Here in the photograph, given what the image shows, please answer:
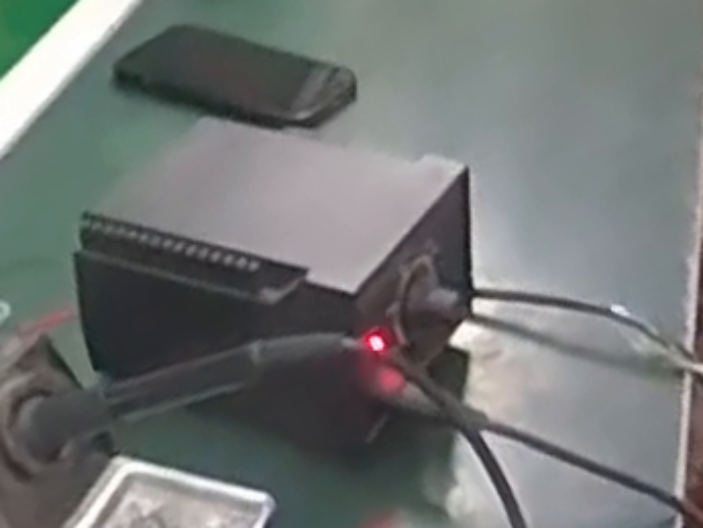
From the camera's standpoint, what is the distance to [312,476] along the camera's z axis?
22.98 inches

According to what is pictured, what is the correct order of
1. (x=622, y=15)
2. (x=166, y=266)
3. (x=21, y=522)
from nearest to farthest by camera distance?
(x=21, y=522)
(x=166, y=266)
(x=622, y=15)

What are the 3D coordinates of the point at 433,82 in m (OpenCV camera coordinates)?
(0.063, -0.140, 1.069)

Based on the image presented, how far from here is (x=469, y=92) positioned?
1.065m

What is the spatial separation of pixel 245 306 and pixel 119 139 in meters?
0.232

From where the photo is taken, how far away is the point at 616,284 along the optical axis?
0.998 metres

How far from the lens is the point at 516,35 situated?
105.9cm

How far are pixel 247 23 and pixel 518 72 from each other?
0.209 m

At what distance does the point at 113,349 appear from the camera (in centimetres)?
59.9

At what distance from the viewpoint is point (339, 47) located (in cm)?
107.7

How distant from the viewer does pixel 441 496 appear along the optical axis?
57.6 centimetres

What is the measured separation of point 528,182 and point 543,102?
6.1 centimetres

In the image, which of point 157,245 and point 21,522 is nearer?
point 21,522

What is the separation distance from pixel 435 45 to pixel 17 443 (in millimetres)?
641

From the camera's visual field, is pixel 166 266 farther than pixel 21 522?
Yes

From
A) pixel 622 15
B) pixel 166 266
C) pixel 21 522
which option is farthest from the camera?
pixel 622 15

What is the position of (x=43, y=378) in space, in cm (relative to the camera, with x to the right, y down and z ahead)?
(-11.7, 4.3, 52.6)

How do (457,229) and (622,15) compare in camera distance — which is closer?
(457,229)

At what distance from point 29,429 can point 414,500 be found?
16.7cm

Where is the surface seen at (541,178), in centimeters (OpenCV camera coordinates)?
(14.2, -6.4, 104.2)

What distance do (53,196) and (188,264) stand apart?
0.165 m

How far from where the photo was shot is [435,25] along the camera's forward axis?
1065mm

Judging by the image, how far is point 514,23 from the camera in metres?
1.060
